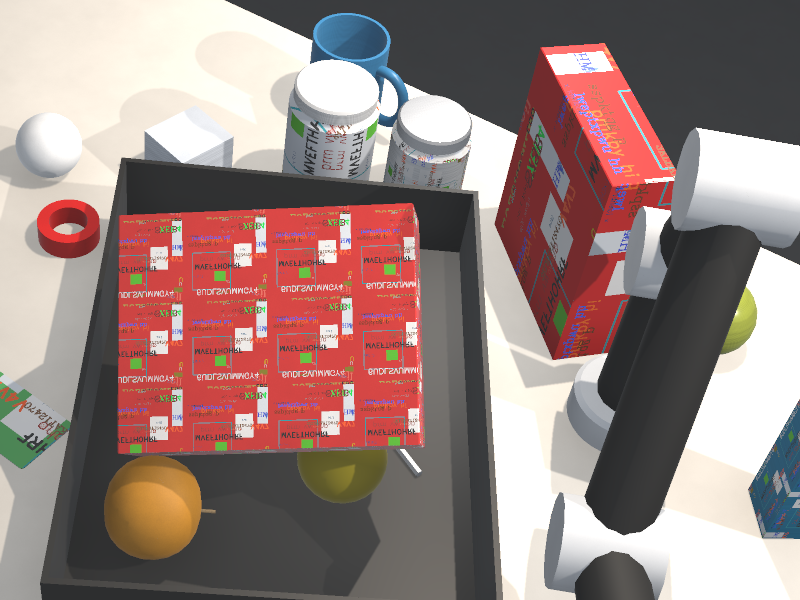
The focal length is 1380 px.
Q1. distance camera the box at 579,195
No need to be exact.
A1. 1.07m

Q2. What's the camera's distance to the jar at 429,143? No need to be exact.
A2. 1.18m

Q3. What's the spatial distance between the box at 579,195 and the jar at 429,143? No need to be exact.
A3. 0.17m

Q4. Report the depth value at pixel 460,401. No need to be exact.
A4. 1.11m

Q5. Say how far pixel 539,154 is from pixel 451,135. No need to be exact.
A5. 0.09m

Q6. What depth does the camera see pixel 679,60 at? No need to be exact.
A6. 2.70m

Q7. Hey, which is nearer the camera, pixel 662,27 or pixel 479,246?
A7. Pixel 479,246

